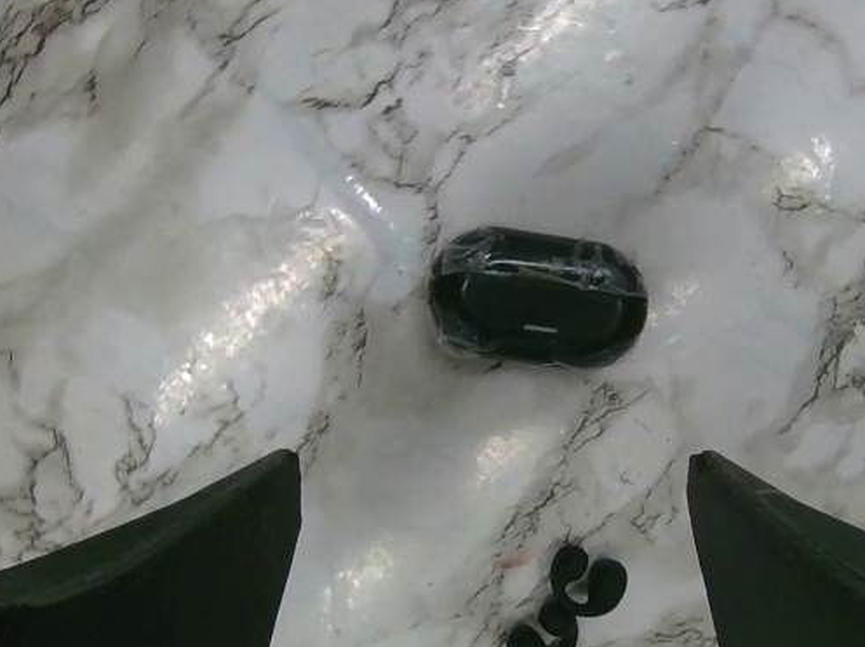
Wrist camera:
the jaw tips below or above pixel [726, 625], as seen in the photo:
Above.
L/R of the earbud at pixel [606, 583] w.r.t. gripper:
Right.
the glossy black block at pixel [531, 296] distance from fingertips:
6.4 centimeters.
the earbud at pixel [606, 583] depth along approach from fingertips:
1.6 centimeters.
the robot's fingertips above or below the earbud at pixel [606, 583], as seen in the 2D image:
Above.
